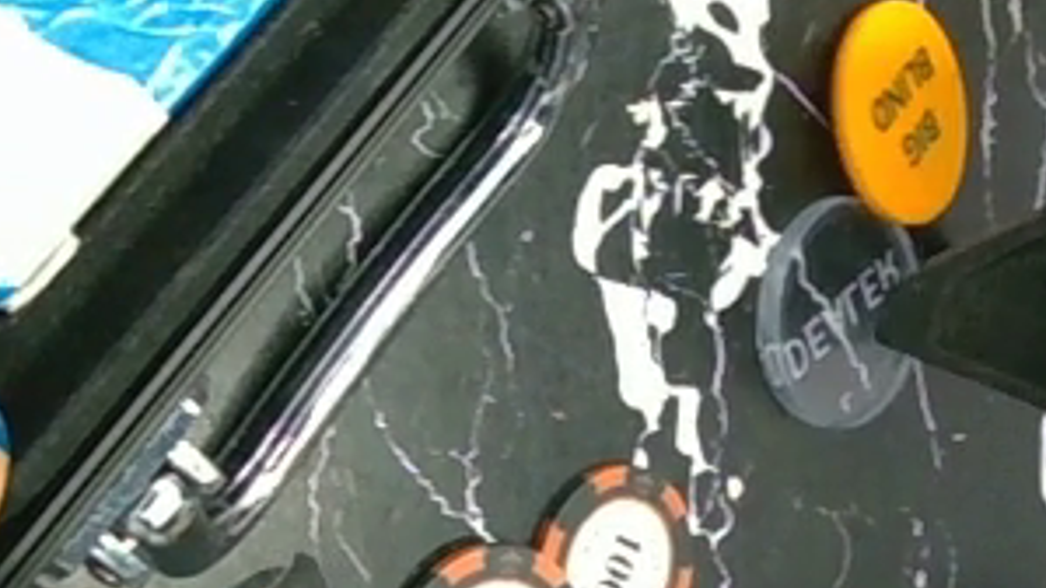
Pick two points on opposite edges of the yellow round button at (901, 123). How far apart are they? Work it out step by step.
Real size ≈ 4.9 cm
Edge pixels: (884, 0), (916, 225)
Size in the image = √((916 - 884)² + (225 - 0)²) = 227 px
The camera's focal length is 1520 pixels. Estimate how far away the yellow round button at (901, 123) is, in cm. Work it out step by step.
Distance = focal length × real size / size in the image = 1520 × 4.9 / 227 = 32.8 cm
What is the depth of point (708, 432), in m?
0.31
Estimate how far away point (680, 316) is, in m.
0.30
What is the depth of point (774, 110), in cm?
31.0
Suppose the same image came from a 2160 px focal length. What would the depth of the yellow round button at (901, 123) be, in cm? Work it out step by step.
Distance = focal length × real size / size in the image = 2160 × 4.9 / 227 = 46.6 cm
